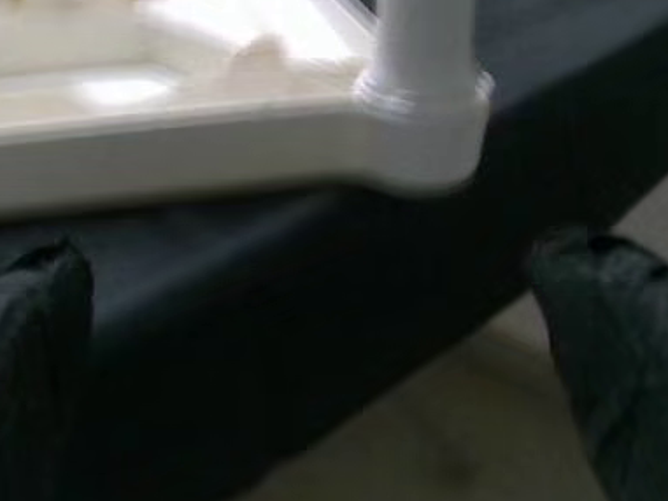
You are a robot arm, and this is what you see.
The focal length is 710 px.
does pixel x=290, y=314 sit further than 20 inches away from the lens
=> no
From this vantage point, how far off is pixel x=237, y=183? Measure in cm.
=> 25.4 centimetres
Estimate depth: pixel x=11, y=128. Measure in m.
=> 0.226 metres
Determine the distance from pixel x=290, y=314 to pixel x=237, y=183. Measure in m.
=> 0.051 metres
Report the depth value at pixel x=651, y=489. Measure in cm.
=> 8.0 centimetres
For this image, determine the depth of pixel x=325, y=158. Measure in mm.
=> 255 millimetres
